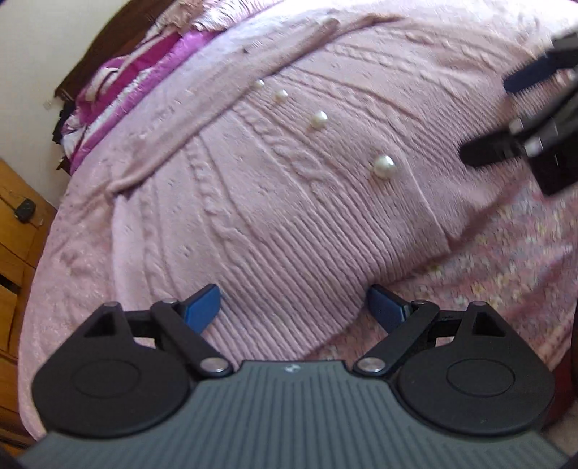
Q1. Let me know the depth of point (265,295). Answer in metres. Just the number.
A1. 0.155

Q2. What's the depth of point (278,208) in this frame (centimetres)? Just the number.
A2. 17.3

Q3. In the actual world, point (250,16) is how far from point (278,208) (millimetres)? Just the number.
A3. 1338

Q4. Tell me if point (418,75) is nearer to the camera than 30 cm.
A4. yes

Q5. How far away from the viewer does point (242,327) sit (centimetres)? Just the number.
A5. 15.3

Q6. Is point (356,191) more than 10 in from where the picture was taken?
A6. no

